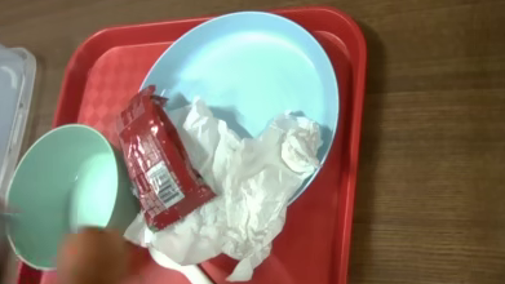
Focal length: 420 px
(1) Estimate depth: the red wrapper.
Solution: 31.3 cm
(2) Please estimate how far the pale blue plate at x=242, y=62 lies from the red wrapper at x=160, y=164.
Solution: 11.4 cm
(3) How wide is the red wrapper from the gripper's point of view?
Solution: 4.8 cm
